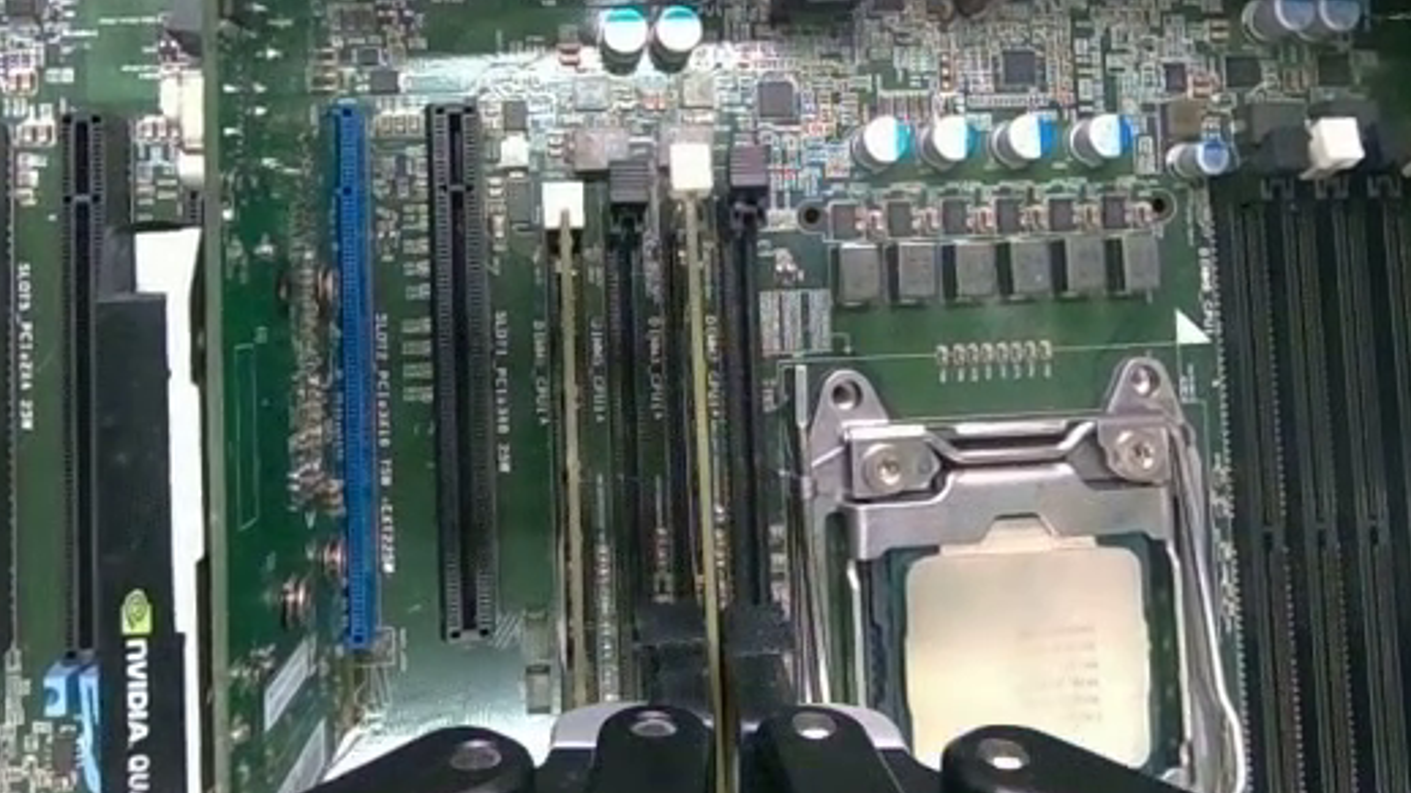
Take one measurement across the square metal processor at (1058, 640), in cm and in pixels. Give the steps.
Physical span: about 4.3 cm
Edges: (905, 642), (1147, 639)
Span in the image = sqrt((1147 - 905)^2 + (642 - 639)^2) = 242 px
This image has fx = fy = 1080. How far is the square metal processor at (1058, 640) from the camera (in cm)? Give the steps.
Distance = focal length * physical span / span in the image = 1080 * 4.3 / 242 = 19.2 cm
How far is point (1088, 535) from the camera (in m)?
0.190
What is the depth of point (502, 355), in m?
0.189
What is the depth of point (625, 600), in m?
0.186
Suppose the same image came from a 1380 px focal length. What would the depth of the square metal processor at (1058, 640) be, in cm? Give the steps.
Distance = focal length * physical span / span in the image = 1380 * 4.3 / 242 = 24.5 cm
